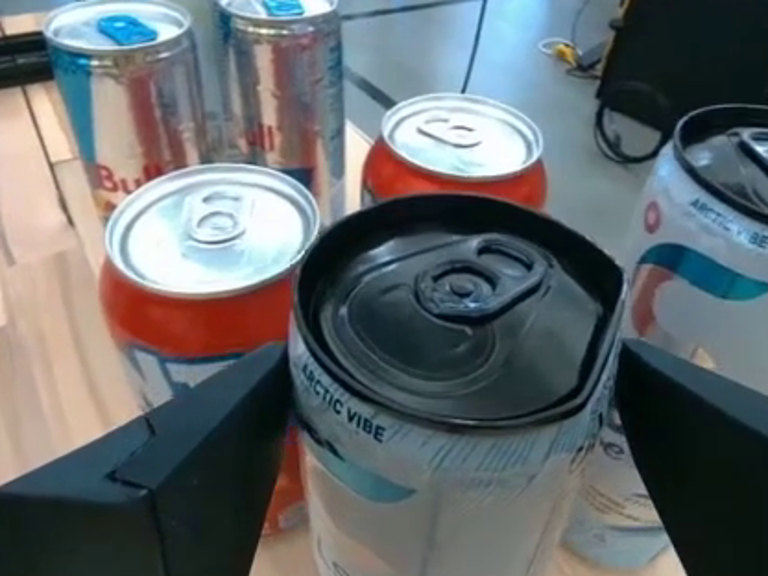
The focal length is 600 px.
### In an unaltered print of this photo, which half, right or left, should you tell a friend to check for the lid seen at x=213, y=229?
Left

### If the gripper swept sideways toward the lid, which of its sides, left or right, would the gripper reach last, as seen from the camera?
Left

